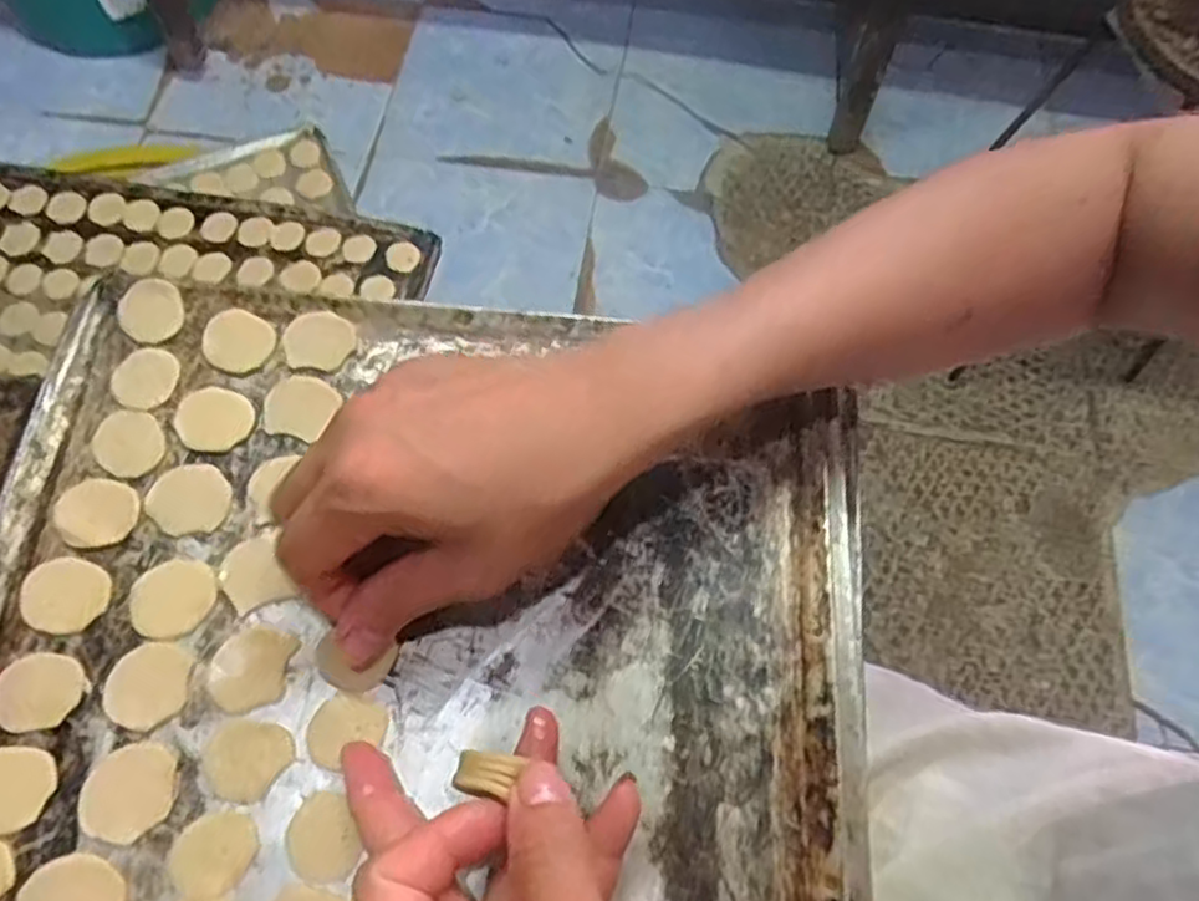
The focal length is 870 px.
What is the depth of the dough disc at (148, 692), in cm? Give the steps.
Endpoints: (102, 690), (188, 690)
Real span: about 3.2 cm
Apparent span = 188 - 102 = 86 px
Depth = focal length * real span / apparent span = 870 * 3.2 / 86 = 32.4 cm
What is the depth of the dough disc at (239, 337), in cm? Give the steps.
Endpoints: (201, 341), (276, 341)
Real span: about 3.3 cm
Apparent span = 276 - 201 = 75 px
Depth = focal length * real span / apparent span = 870 * 3.3 / 75 = 38.3 cm
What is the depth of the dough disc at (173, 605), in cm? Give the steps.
Endpoints: (128, 599), (216, 599)
Real span: about 3.4 cm
Apparent span = 216 - 128 = 88 px
Depth = focal length * real span / apparent span = 870 * 3.4 / 88 = 33.6 cm
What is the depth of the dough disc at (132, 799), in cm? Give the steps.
Endpoints: (127, 744), (127, 845)
Real span: about 3.6 cm
Apparent span = 845 - 744 = 101 px
Depth = focal length * real span / apparent span = 870 * 3.6 / 101 = 31.0 cm
